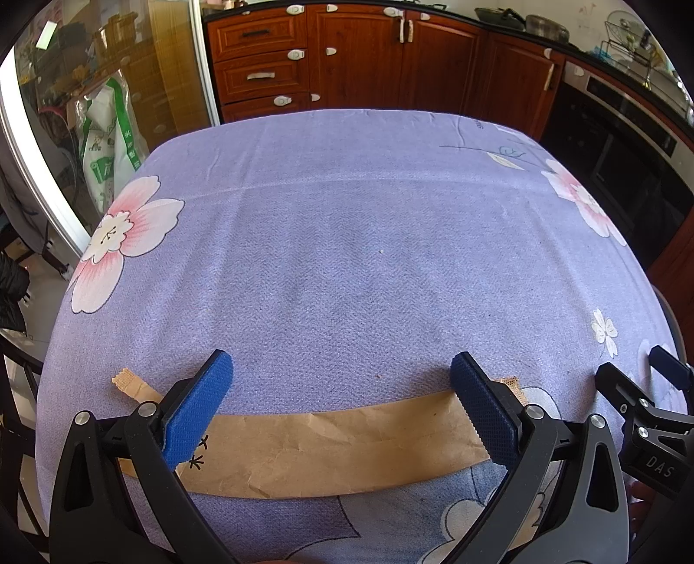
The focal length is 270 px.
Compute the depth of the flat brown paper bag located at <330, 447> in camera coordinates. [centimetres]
I'd say 9.1cm.

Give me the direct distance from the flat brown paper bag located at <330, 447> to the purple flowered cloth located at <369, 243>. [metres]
About 0.113m apart.

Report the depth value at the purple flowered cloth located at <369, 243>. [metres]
It's 0.159m away.

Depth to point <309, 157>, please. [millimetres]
Somewhere near 222mm.

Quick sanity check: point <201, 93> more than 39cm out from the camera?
yes

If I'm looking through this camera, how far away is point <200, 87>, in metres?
The depth is 0.799m.

